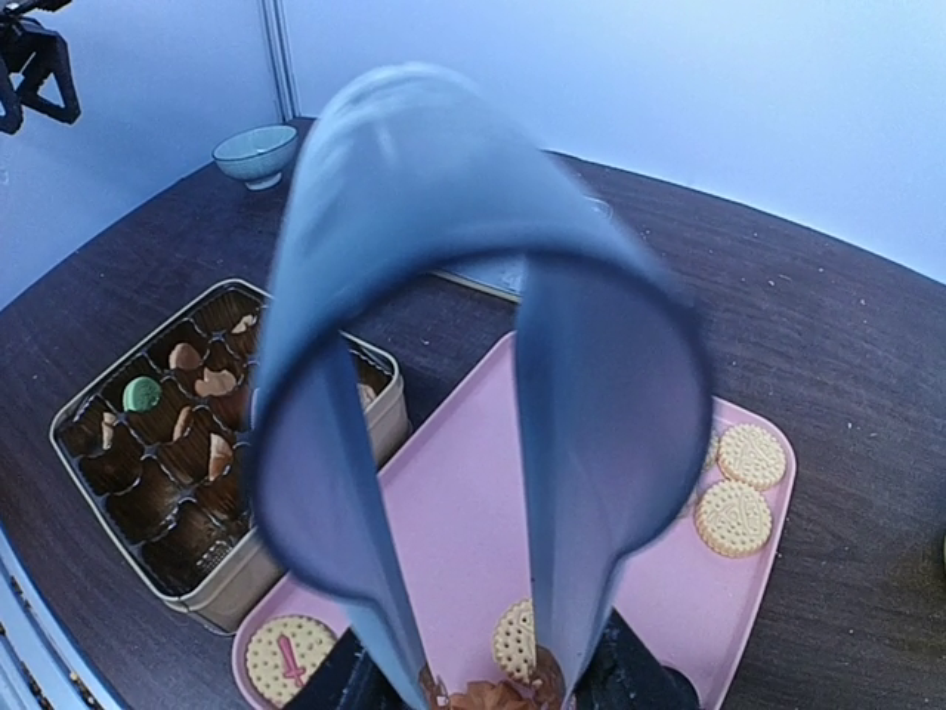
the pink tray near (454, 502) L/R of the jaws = left
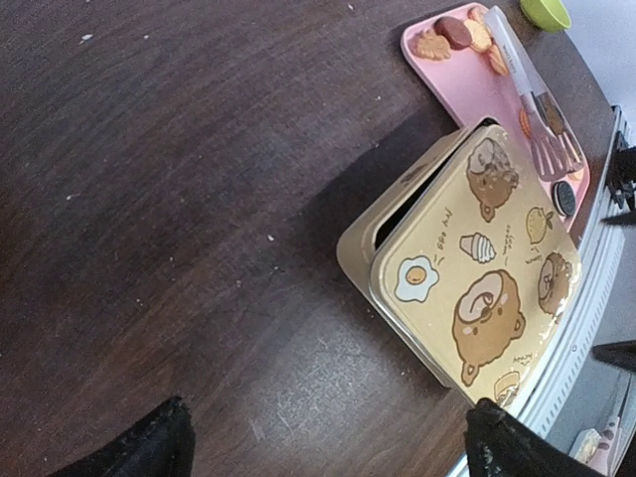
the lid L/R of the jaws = right
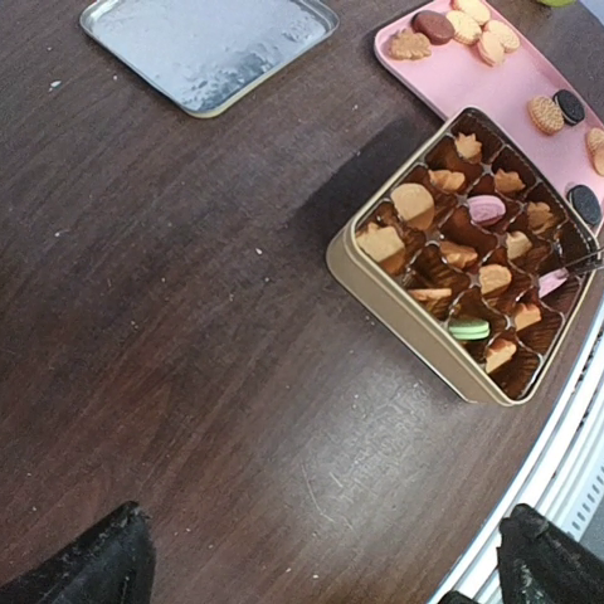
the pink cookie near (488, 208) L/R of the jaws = right
